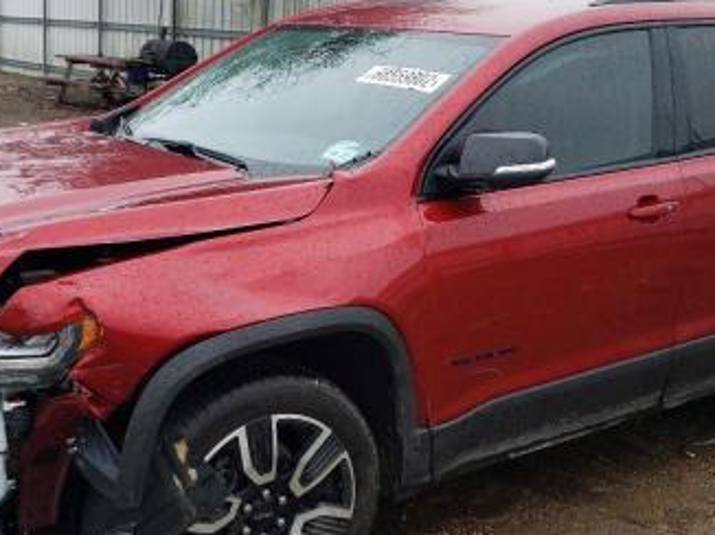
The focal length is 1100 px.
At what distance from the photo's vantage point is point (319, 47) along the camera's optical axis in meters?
4.17

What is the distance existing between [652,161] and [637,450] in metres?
1.42

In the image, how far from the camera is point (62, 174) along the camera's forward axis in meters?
3.33

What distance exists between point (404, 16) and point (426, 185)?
3.62 feet

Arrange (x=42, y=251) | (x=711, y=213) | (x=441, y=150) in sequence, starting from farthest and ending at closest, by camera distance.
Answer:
1. (x=711, y=213)
2. (x=441, y=150)
3. (x=42, y=251)

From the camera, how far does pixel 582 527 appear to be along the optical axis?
3.99m

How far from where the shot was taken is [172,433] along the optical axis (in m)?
2.83

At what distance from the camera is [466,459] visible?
3.51 metres

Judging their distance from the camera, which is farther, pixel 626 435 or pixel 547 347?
pixel 626 435

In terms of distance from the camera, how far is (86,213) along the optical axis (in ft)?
9.33

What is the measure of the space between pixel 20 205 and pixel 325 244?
32.7 inches

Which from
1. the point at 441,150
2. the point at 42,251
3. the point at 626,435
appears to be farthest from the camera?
the point at 626,435

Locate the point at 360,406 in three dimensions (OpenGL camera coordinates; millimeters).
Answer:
(10, -425, -3344)

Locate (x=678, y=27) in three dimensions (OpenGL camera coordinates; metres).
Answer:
(1.21, 0.90, -4.20)

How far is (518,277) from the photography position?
3496mm

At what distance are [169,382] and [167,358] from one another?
0.23 ft

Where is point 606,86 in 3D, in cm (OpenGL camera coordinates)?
(88, 64, -392)

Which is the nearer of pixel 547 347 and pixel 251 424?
pixel 251 424

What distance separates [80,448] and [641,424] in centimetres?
316

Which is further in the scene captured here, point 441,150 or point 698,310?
point 698,310

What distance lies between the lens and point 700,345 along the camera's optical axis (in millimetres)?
4189

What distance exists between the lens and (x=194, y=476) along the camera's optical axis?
2.85 meters

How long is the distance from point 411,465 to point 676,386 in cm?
133
